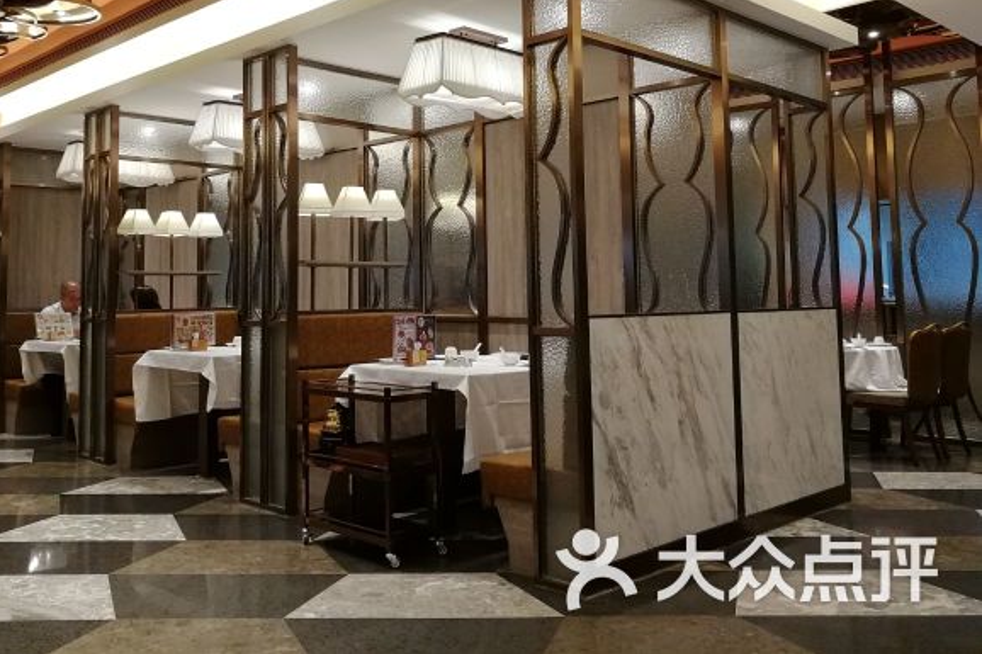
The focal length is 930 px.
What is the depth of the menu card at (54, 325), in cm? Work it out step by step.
Opposite edges: (35, 323), (79, 323)
Real size ≈ 36.9 cm
Size in pixels = 79 − 35 = 44 px
Depth = focal length × real size / size in pixels = 930 × 36.9 / 44 = 779.9 cm
